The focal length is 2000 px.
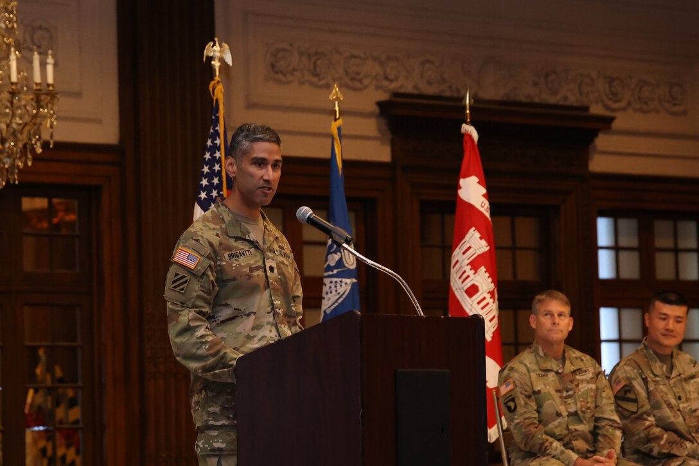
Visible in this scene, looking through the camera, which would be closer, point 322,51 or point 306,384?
point 306,384

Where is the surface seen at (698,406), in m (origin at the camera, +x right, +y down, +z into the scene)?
(1.77, 0.88, 10.14)

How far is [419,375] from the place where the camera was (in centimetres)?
410

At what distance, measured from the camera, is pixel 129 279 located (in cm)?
1167

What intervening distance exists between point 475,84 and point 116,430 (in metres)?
3.99

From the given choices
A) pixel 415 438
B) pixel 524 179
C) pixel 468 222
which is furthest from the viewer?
pixel 524 179

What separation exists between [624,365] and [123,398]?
3086mm

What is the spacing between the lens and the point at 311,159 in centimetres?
1291

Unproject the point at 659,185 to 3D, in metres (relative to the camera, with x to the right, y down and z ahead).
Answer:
(2.32, -0.36, 14.99)

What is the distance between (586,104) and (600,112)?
0.15m

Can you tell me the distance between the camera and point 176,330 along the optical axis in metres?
5.15

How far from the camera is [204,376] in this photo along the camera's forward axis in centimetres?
510

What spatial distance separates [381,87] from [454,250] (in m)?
2.25

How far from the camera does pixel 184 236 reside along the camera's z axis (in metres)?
5.40

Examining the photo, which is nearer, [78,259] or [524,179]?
[78,259]

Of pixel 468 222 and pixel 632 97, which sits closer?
pixel 468 222

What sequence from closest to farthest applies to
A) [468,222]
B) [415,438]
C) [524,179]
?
[415,438], [468,222], [524,179]

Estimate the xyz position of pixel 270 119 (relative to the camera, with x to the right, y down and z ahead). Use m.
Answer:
(-0.50, -0.73, 12.79)

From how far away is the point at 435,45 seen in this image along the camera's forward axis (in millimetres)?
13875

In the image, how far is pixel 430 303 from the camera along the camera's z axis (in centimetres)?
1371

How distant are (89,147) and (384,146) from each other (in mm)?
2454

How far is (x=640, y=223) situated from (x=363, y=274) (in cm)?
281

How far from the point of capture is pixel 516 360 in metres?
9.40
